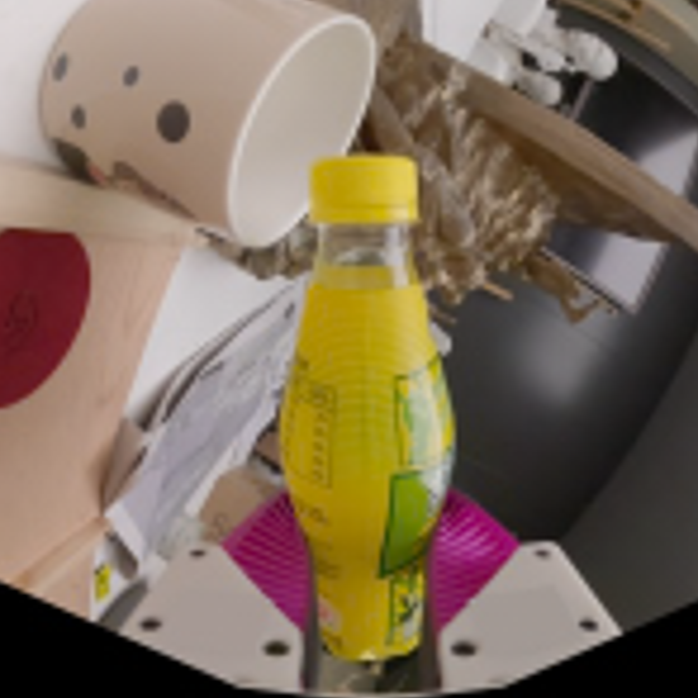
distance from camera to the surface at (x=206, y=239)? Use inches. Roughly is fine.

9 inches.

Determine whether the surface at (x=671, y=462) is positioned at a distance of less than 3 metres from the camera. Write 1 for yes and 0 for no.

1

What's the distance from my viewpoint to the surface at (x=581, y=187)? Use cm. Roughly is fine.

33 centimetres.

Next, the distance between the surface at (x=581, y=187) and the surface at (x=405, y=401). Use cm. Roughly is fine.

35 centimetres.

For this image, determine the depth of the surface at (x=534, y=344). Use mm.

2249 millimetres.

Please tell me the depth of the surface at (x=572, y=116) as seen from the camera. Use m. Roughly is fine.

1.80 metres.

